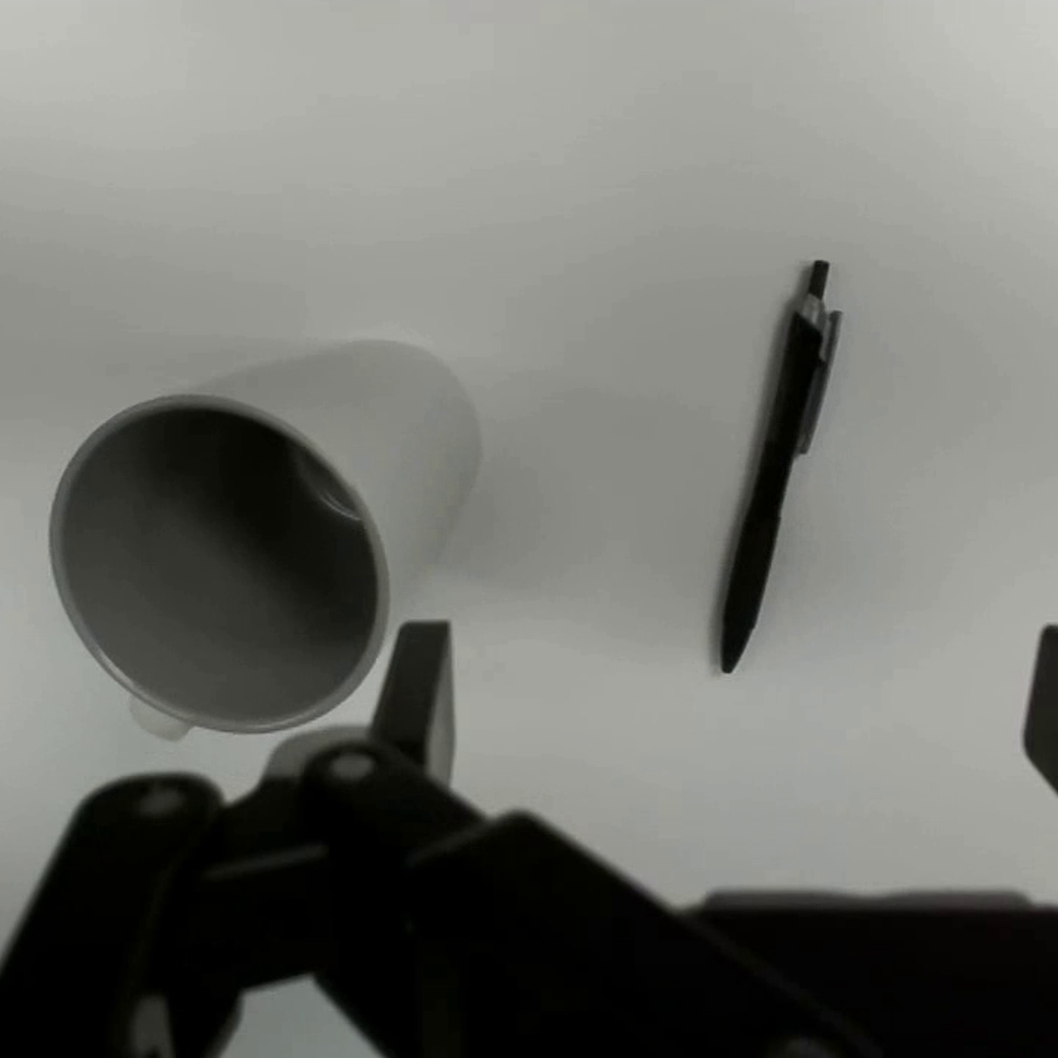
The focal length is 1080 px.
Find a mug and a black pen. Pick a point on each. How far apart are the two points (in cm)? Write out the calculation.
Mug: pixel (263, 494), depth ~ 35.3 cm
Black pen: pixel (811, 325), depth ~ 33.2 cm
Gap in the image plane ~ 18.2 cm
Depth gap = 35.3 - 33.2 = 2.1 cm
Total distance = sqrt(gap in the image plane**2 + depth gap**2) = sqrt(18.2**2 + 2.1**2) = 18.3 cm
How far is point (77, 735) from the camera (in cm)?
43.0
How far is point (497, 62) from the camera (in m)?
0.325
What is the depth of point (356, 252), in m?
0.351
